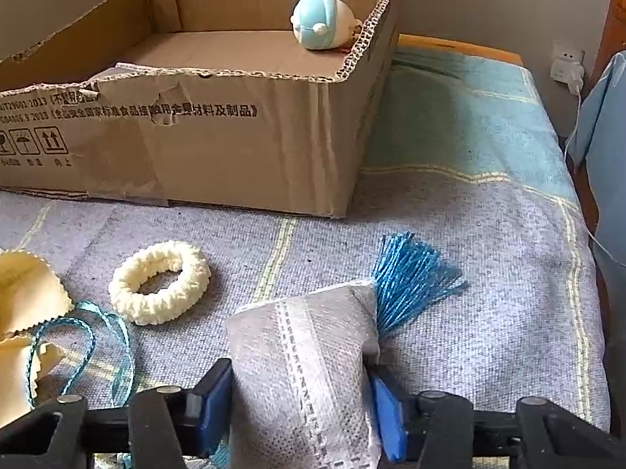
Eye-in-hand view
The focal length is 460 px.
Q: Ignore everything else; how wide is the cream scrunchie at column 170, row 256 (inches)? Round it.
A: About 2 in across.
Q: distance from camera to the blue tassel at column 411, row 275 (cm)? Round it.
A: 20 cm from the camera.
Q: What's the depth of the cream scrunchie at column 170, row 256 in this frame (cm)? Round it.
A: I'd say 21 cm.
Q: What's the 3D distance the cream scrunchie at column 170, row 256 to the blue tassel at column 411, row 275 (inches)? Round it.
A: Best guess: 4 in.
